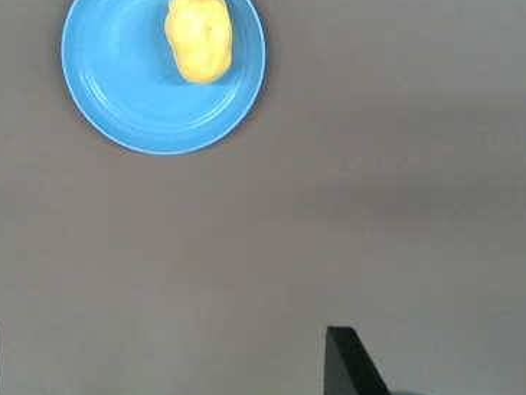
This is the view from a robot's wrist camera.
To touch the potato located at (198,33), the robot must shift its gripper 9 millimeters right, 112 millimeters up and 352 millimeters forward.
